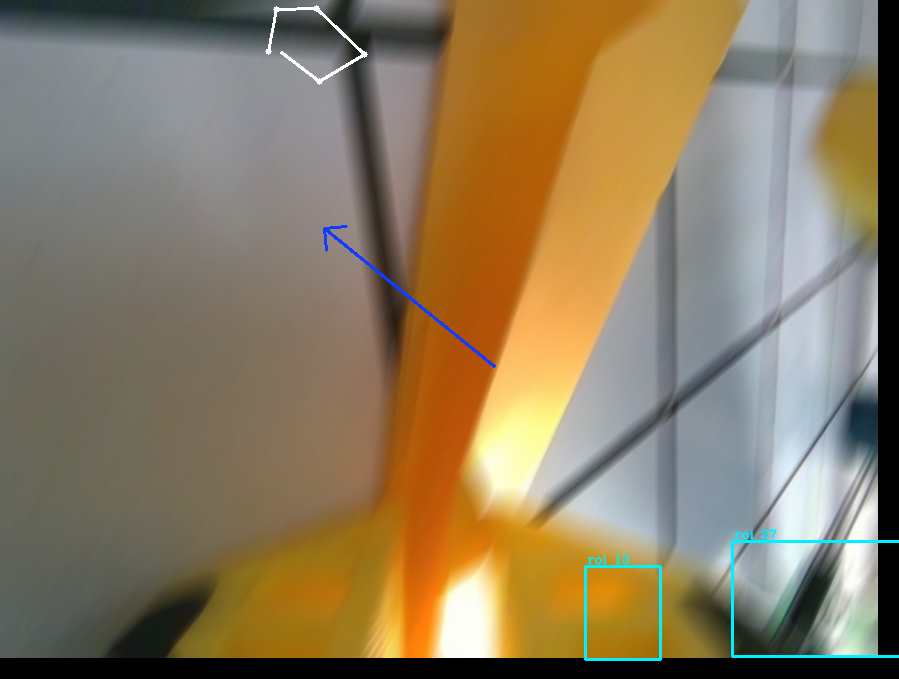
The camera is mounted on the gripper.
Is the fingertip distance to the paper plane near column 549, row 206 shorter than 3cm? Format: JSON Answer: {"value": false}
